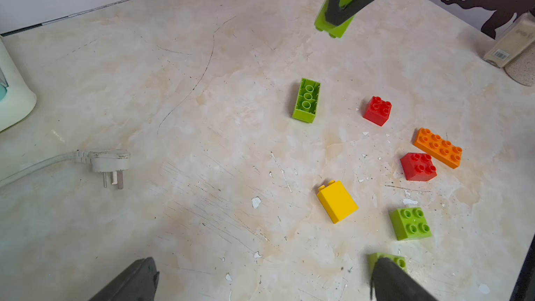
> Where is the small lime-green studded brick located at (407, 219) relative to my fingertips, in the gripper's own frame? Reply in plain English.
Move the gripper 17.5 cm to the right, 11.6 cm down and 14.5 cm forward.
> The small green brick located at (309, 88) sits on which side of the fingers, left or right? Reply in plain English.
Right for the small green brick located at (309, 88).
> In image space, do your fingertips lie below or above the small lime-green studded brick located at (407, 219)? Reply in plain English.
In the photo, the fingertips are below the small lime-green studded brick located at (407, 219).
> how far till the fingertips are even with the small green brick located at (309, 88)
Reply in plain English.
29.9 cm or so.
